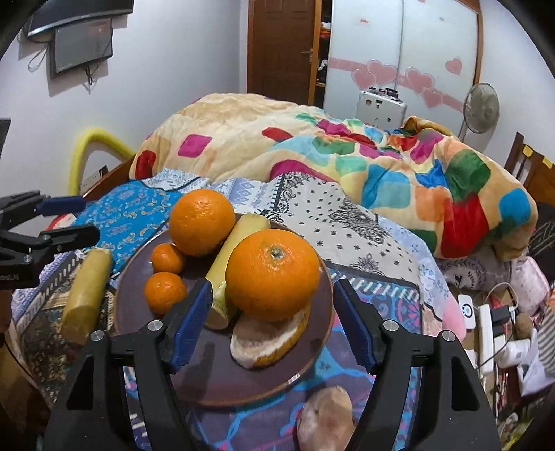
i need the depth for the spot at pixel 381,80
1.321 m.
i need the depth for the dark round plate at 312,354
0.131 m.
i need the depth for the spot at pixel 152,248
0.203 m.
i need the depth for the spot at pixel 424,247
0.363 m.
i need the depth for the spot at pixel 435,160
0.494 m.
i need the depth for the spot at pixel 329,323
0.148 m.
If you stretched a string from the spot at pixel 329,323 straight to the dark round plate at 312,354, how long would it be?
0.028 m.
Roughly how far is the spot at pixel 152,248 from the spot at pixel 386,308 in the actual scene?
0.246 m.
